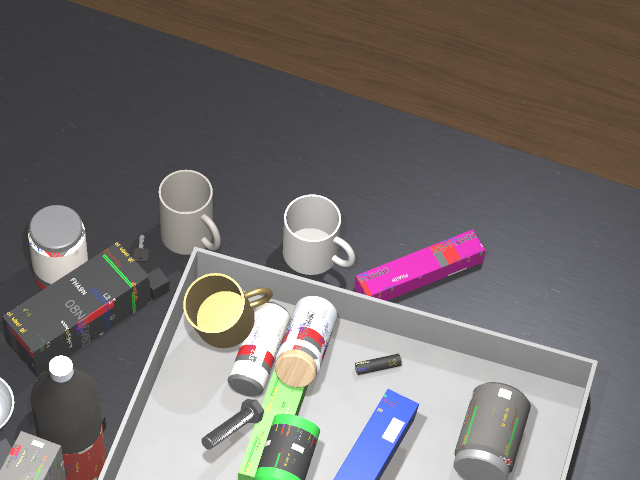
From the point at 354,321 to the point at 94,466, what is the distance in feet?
1.53

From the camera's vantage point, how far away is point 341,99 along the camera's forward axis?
3.25m

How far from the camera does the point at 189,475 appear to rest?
2882 mm

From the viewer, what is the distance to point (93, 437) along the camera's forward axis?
2722 mm

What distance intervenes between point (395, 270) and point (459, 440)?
0.30 m

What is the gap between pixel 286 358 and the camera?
2.87 m

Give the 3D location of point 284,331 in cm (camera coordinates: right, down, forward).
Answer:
(-5.1, 13.1, 297.9)

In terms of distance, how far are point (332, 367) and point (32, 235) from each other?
46.7cm

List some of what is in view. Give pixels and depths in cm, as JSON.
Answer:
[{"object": "jar", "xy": [305, 341], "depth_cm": 288.4}, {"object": "cube", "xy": [158, 283], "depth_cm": 302.2}]

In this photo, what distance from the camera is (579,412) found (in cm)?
287.8

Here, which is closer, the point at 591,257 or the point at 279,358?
the point at 279,358

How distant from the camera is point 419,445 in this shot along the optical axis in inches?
115.02

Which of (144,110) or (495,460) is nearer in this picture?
(495,460)

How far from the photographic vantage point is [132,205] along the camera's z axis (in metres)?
3.13

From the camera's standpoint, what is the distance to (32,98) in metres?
3.23

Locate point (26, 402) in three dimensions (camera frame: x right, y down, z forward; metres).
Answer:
(-0.415, 0.230, 2.939)

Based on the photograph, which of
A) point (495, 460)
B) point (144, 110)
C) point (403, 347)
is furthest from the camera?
point (144, 110)

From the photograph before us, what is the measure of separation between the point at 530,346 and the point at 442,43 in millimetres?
1290
